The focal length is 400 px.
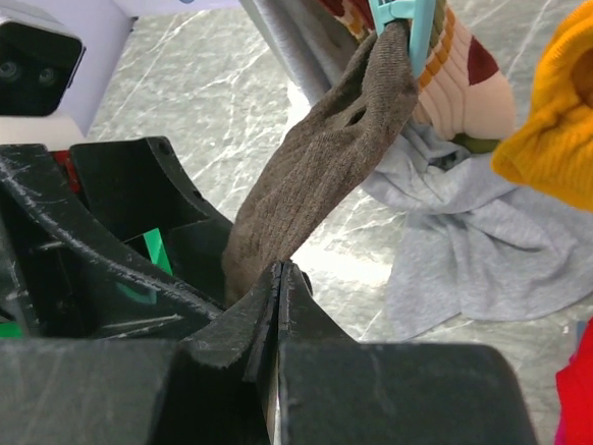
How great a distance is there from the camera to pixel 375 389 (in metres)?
0.031

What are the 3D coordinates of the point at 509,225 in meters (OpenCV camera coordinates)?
(0.224, 0.003, 0.417)

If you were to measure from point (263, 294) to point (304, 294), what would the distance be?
1.1 cm

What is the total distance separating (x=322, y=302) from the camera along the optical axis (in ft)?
1.658

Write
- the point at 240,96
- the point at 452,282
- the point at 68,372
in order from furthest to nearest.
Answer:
the point at 240,96, the point at 452,282, the point at 68,372

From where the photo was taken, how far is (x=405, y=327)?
44.5 cm

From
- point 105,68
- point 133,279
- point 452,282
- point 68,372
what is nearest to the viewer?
point 68,372

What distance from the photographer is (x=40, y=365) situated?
0.033 meters

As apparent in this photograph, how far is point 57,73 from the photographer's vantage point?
7.05 inches

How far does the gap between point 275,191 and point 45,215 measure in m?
0.082

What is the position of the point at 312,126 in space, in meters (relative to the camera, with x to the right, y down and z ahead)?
(0.007, -0.040, 0.168)

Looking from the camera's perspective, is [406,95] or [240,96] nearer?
[406,95]

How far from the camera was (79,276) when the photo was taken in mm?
153

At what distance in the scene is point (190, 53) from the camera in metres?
0.751

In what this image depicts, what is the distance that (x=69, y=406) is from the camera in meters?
0.031

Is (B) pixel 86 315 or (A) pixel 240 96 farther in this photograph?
(A) pixel 240 96

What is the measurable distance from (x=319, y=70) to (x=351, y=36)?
0.040 m

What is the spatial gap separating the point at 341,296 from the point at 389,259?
0.075 metres

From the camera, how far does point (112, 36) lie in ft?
2.867

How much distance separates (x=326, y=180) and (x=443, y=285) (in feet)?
1.126

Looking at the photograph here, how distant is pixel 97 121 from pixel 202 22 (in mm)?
291

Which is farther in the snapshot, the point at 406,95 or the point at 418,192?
the point at 418,192

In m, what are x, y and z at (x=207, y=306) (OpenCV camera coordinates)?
(-0.033, 0.031, 0.147)
